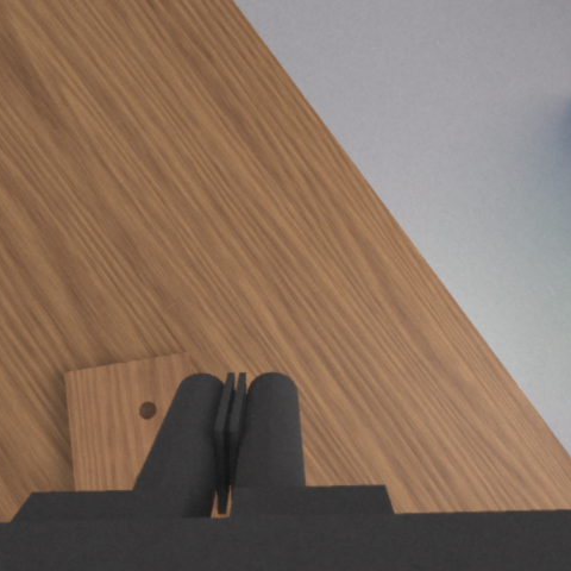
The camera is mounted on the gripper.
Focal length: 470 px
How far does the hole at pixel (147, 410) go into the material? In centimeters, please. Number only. 0.7
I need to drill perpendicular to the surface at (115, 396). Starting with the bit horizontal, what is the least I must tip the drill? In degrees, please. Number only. 90
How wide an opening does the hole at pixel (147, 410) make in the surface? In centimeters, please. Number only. 1.0
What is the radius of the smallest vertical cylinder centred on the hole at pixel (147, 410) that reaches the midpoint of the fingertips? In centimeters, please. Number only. 2.5
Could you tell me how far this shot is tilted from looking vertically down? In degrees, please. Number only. 20
